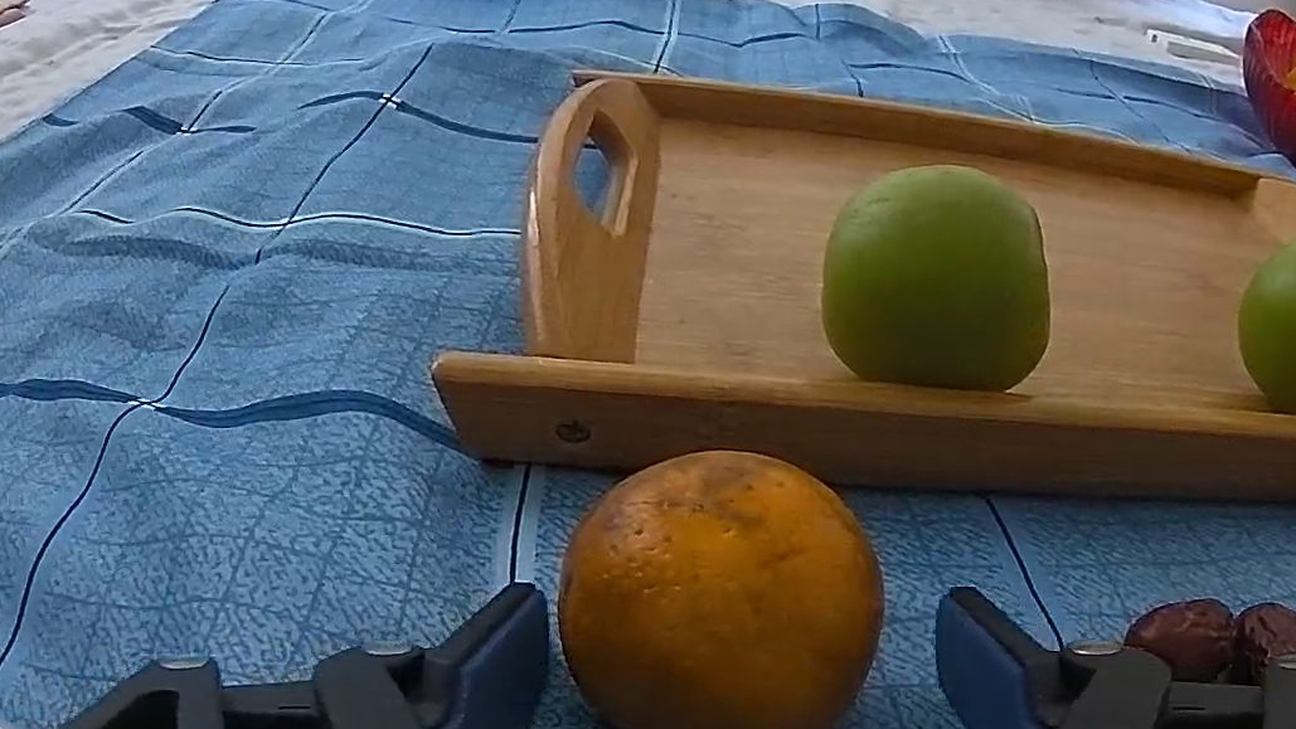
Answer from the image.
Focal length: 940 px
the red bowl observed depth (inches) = 23.4
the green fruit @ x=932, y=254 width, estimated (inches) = 2.1
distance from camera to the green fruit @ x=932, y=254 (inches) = 8.2
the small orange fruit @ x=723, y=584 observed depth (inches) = 5.2
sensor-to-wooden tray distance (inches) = 10.2
